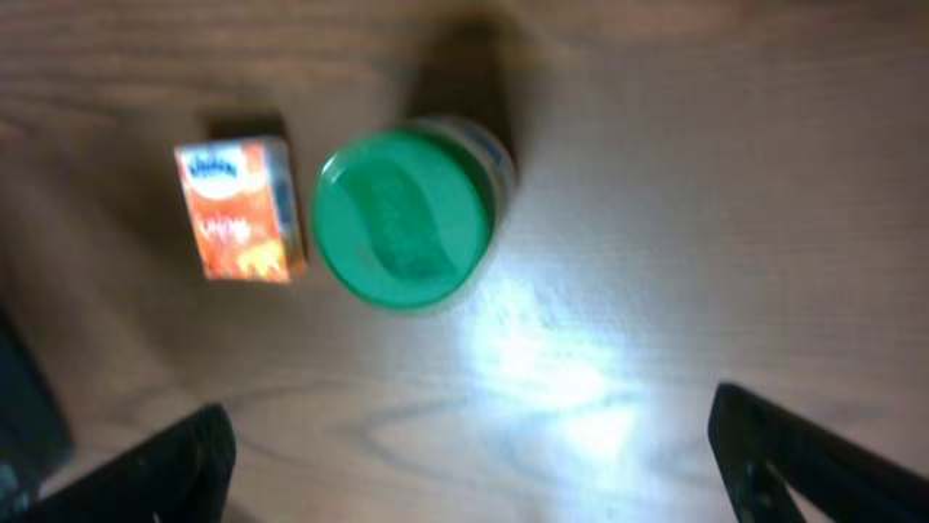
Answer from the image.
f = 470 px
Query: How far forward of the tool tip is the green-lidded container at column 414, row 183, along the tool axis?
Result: approx. 83mm
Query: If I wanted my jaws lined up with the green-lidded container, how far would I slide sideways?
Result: 16mm to the left
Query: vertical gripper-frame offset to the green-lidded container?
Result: 28mm up
